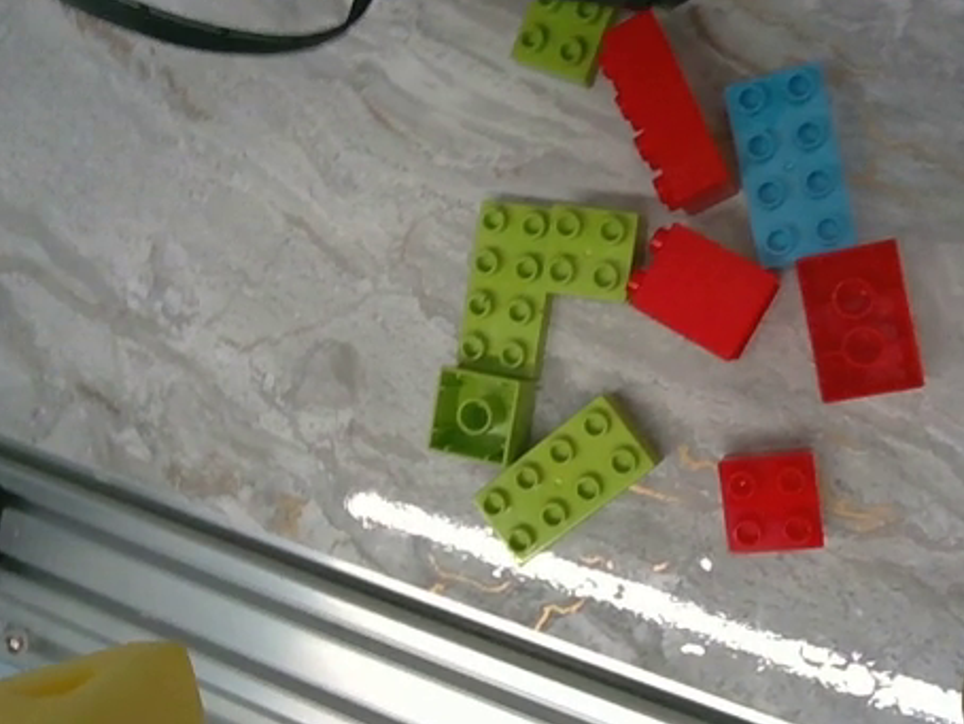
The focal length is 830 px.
Query: Nudge the light blue brick at (778, 113) a little leftward in the picture: are the lime brick at (595, 455) and the light blue brick at (778, 113) then closer together or further apart?
[1] closer together [2] further apart
Result: [1] closer together
Query: If the robot clears objects from right to left in the image, which does it pick first, the lime brick at (595, 455) or the red lego at (858, 315)?
[1] the lime brick [2] the red lego
Result: [2] the red lego
Query: From the middle of the image, which direction, left or right, should a sideways sweep go so that it reaches the border having never met the red lego at (858, 315)?
[1] right [2] left
Result: [2] left
